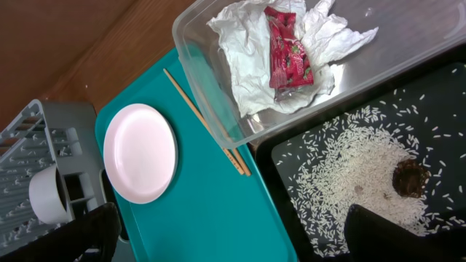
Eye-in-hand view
what correction lines the end effector up with the black tray at 453,57? horizontal and vertical
Reply in plain English. Answer: Just 0.241m right and 0.037m up.
Does the red wrapper at 290,64 lie left or right of the jaws? Reply in plain English. Answer: Confirmed: right.
Move the end effector until it points at the teal tray at 211,221 — how far in each direction, sideways and vertical? Reply in plain English. Answer: It needs 0.034m left and 0.229m down.
What advance is still needed to bring the fingertips level with the plate at 140,143? Reply in plain English. Answer: The plate at 140,143: 0.332m.
